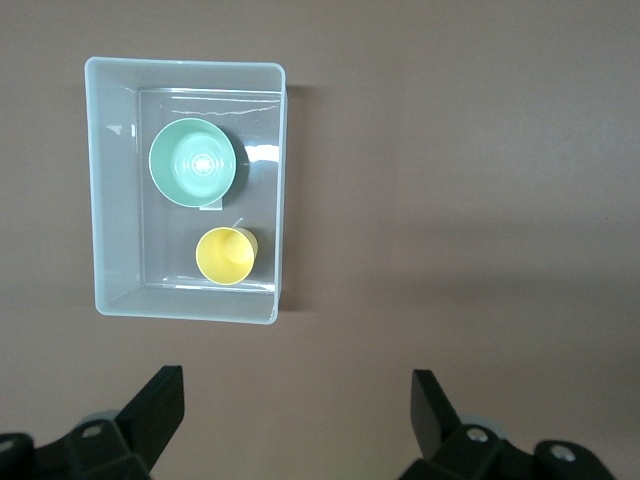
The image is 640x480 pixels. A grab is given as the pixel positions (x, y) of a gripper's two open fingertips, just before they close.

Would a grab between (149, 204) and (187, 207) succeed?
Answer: No

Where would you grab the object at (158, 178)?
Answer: [[200, 134], [202, 113]]

